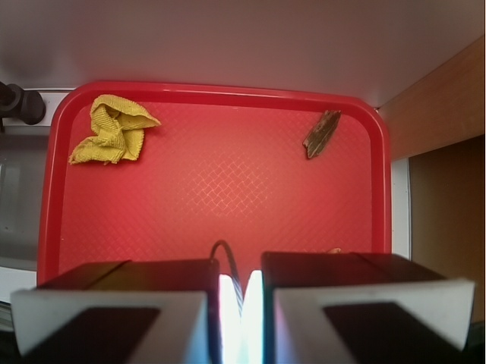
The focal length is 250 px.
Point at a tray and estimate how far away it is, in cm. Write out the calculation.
Location: (228, 174)
Edge pixels: (44, 182), (390, 188)
Span in pixels = √((390 − 44)² + (188 − 182)²) = 346 px
Physical span ≈ 42.0 cm
Depth = focal length × physical span / span in pixels = 250 × 42.0 / 346 = 30.3 cm
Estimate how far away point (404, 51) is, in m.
0.225
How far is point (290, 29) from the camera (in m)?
0.212
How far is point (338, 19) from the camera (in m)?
0.197
